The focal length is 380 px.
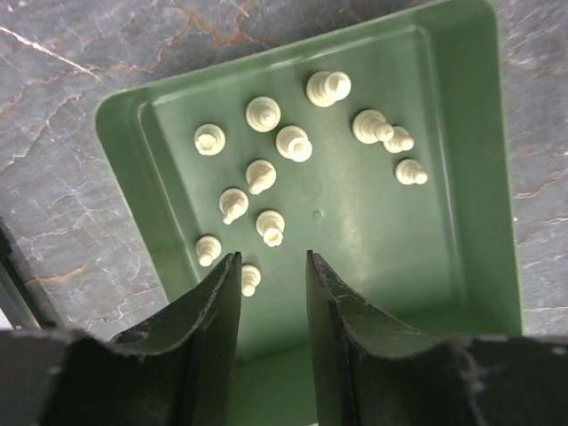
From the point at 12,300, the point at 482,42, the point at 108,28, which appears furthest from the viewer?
the point at 12,300

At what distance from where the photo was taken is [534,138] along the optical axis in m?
0.249

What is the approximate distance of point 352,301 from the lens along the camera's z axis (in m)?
0.096

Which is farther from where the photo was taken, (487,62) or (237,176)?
(237,176)

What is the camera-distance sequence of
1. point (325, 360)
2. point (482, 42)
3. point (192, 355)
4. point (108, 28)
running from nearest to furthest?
1. point (192, 355)
2. point (325, 360)
3. point (482, 42)
4. point (108, 28)

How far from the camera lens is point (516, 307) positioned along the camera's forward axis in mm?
217

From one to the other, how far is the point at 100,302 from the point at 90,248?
0.125ft

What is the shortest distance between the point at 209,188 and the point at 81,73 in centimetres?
9.4

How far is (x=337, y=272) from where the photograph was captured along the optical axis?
260 mm

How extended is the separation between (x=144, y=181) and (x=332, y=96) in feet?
0.360

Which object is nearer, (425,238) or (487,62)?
(487,62)

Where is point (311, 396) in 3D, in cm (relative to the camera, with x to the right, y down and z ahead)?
(1.7, 11.2, 23.2)

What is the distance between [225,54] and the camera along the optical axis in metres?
0.213

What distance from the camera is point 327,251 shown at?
25.5 centimetres

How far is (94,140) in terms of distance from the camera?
0.219 meters

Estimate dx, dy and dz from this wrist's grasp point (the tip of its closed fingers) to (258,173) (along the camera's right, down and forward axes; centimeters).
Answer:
(-1.1, -4.2, 7.5)

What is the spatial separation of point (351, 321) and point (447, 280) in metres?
0.217

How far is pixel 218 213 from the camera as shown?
0.785ft

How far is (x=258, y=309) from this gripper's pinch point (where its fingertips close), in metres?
0.122

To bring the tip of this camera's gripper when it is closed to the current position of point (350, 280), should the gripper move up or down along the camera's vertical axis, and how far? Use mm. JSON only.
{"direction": "down", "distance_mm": 27}

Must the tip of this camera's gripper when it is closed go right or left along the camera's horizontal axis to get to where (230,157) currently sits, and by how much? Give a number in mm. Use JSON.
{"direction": "left", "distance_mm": 28}

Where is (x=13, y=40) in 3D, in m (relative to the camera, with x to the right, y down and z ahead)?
(-0.144, -0.092, 0.200)

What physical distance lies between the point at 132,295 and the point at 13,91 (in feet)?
0.454

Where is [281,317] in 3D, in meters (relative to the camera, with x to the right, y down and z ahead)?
(-0.002, 0.072, 0.265)

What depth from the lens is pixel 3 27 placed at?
0.648ft

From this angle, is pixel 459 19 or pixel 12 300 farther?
pixel 12 300

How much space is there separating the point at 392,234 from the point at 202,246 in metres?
0.125
